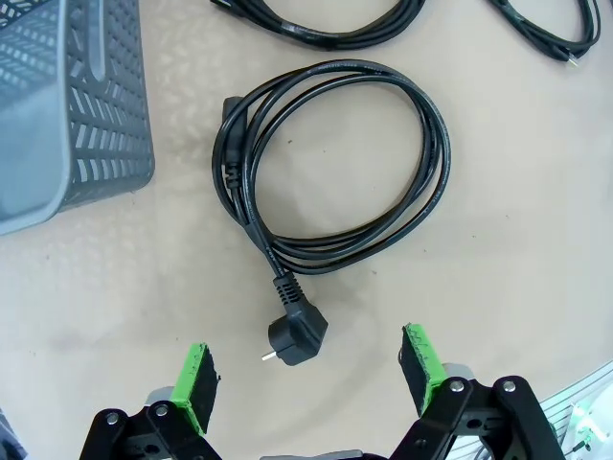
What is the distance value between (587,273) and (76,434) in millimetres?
581

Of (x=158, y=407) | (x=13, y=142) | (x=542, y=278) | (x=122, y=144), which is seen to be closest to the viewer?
(x=158, y=407)

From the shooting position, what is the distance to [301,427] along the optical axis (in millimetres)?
282

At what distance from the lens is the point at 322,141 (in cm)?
24.3

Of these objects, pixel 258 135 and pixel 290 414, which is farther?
pixel 290 414

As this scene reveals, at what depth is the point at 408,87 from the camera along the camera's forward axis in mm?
223

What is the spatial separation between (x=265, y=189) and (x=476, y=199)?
0.548 ft

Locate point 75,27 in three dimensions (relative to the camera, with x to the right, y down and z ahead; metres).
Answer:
(-0.108, -0.097, 0.115)

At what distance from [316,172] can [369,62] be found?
0.288ft

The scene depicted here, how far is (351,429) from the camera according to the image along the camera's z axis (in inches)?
11.25

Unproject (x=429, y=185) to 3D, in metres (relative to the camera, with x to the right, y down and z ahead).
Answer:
(0.095, -0.037, 0.252)

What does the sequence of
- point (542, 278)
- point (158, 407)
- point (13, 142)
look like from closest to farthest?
point (158, 407)
point (13, 142)
point (542, 278)

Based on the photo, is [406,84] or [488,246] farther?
[488,246]

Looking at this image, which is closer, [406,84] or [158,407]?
[158,407]

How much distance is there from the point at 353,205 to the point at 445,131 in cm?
8.7

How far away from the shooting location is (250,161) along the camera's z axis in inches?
8.75

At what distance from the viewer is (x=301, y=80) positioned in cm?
21.6

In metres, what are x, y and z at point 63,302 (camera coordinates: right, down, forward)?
(-0.215, 0.061, 0.252)

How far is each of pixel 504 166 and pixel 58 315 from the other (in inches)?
16.24

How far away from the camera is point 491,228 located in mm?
261

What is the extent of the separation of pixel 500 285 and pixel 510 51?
8.21 inches

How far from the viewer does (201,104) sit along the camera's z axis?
0.766 feet

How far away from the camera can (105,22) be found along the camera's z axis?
15.3 cm
